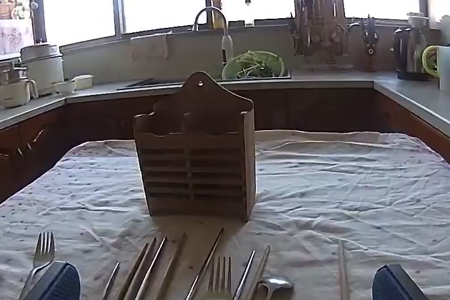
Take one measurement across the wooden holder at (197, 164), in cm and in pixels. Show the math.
True span ≈ 19.3 cm
Edges: (193, 73), (195, 216)
Span in pixels = √((195 - 193)² + (216 - 73)²) = 143 px
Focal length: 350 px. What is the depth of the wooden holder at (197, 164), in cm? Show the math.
Depth = focal length · true span / span in pixels = 350 · 19.3 / 143 = 47.2 cm
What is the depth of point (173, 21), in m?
2.10
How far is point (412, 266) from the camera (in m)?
0.31
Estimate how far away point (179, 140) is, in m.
0.43
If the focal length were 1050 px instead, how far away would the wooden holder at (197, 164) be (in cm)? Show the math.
Depth = focal length · true span / span in pixels = 1050 · 19.3 / 143 = 141.7 cm
